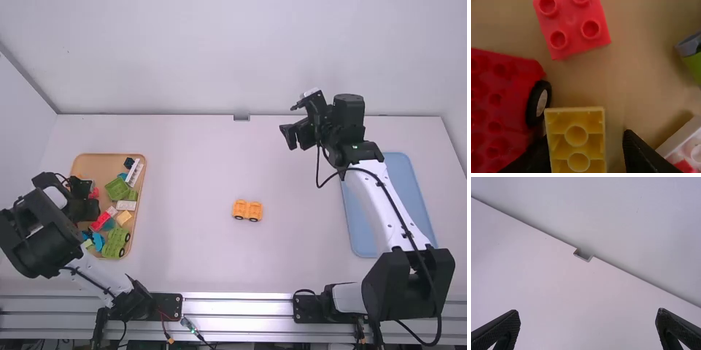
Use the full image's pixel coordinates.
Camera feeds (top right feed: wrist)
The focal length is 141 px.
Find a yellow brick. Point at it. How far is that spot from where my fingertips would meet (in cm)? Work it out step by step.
Where the fingertips would meet: pixel (589, 138), depth ~ 9.5 cm
Yellow brick: pixel (576, 147), depth ~ 7.4 cm
Ahead = object depth - fingertip depth = 7.4 - 9.5 = -2.1 cm
Right of the fingertips ~ -0.7 cm
Down from the fingertips ~ -0.3 cm
Total distance = sqrt(ahead**2 + right**2 + down**2) = sqrt((-2.1)**2 + (-0.7)**2 + (-0.3)**2) = 2.2 cm
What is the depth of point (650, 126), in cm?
9.7
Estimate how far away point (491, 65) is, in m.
0.077
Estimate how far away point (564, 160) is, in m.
0.078
